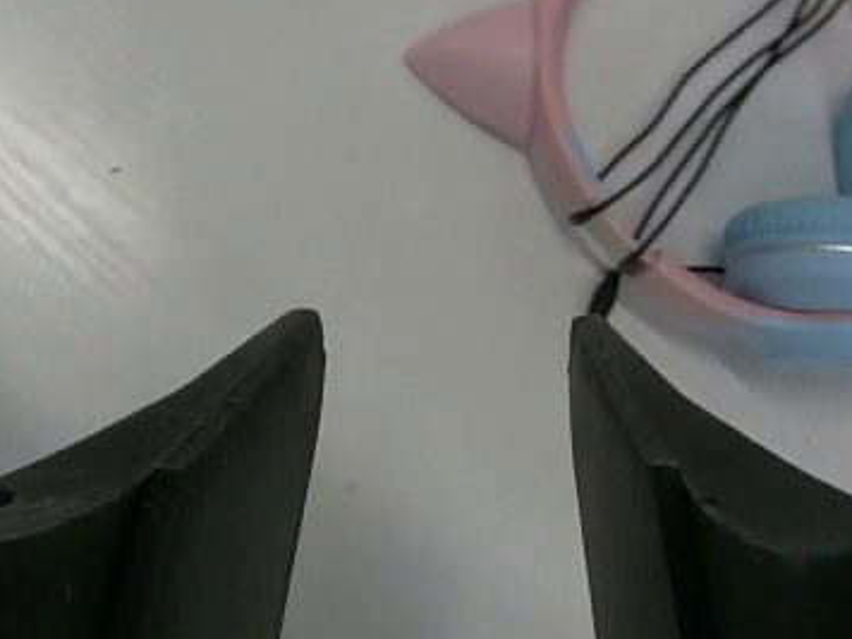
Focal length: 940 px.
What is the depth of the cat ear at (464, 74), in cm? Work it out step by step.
Actual size ≈ 4.1 cm
Edges: (415, 74), (532, 74)
Size in the image = 532 - 415 = 117 px
Depth = focal length × actual size / size in the image = 940 × 4.1 / 117 = 32.9 cm
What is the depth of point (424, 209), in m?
0.325
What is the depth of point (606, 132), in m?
0.351
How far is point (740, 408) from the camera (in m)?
0.359
